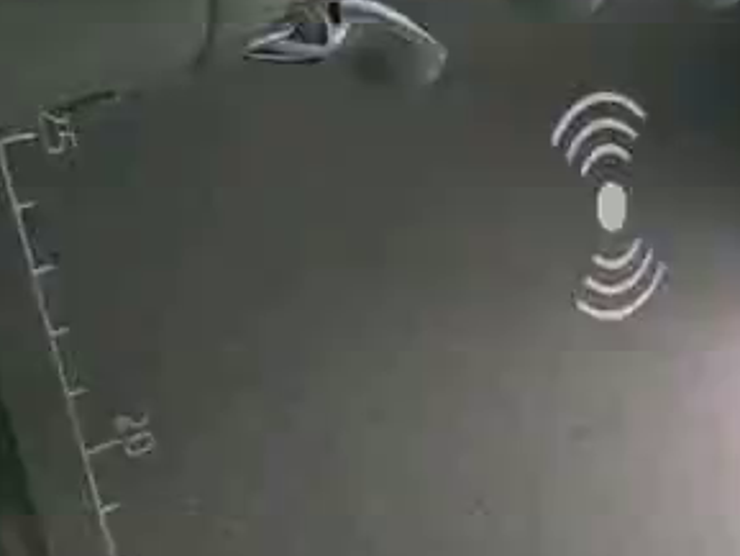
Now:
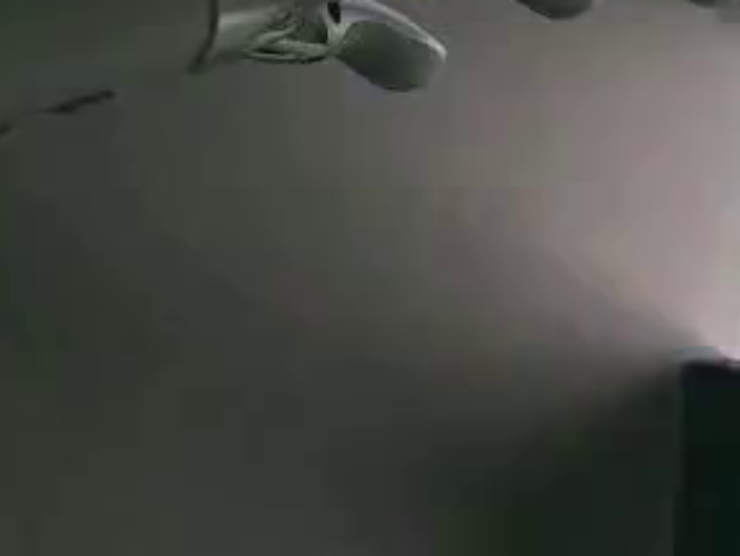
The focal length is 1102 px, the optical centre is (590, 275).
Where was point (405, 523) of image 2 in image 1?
[651, 55]
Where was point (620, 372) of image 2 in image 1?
out of view
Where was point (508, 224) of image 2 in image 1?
out of view
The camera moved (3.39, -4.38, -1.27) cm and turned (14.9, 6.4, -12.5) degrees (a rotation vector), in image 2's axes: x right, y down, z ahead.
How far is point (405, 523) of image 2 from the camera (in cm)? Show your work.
Same point in image 1: (651, 55)
Lens distortion: small
Corrected for the turn = (651, 55) rotated by (-14.9, -6.4, 12.5) degrees = (542, 347)
Disparity in y = 347 - 523 = -176 px
Pixels from centre = 347 - 275 = 72 px
Depth = (focal length · move down - pixels from centre · move ahead) / disparity = (1102 · (-4.38) - 72 · (-1.27)) / (-176) = (-4826.76 - (-91.44)) / (-176) = -4735.32 / (-176) = 26.9 cm
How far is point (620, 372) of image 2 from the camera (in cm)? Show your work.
Same point in image 1: out of view, so can't triangulate
Estimated depth ≈ 34.8 cm
